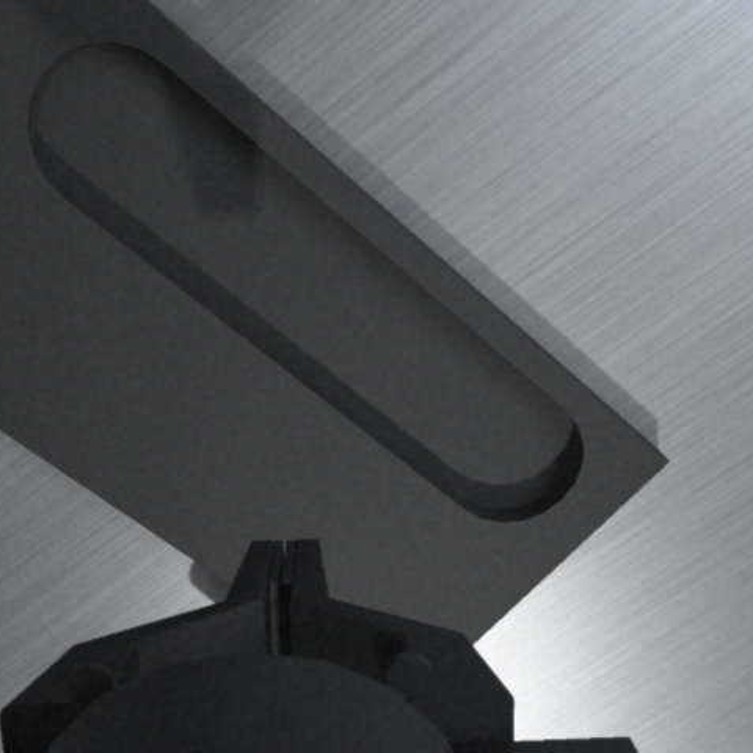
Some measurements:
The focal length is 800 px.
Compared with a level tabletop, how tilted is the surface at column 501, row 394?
about 0 degrees
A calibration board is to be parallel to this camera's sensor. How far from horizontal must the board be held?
about 21 degrees
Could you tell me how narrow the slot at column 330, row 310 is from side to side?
about 4 centimetres
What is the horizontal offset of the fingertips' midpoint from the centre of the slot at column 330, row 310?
about 4 centimetres
